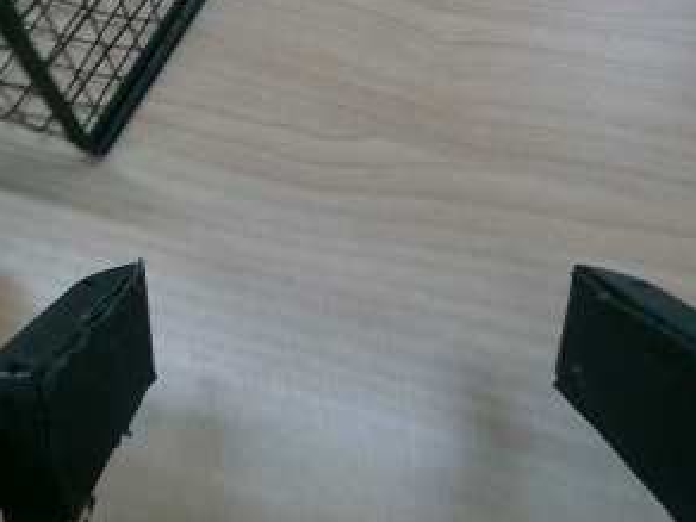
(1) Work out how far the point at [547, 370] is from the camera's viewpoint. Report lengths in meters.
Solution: 0.125 meters.
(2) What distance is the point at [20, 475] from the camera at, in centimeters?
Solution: 6.0 centimeters.
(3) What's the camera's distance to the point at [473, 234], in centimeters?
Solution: 14.1 centimeters.
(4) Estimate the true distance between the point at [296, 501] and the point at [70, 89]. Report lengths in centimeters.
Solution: 13.9 centimeters.
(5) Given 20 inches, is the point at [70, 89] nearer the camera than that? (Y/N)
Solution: Y.
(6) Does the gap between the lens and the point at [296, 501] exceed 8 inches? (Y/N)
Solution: N.
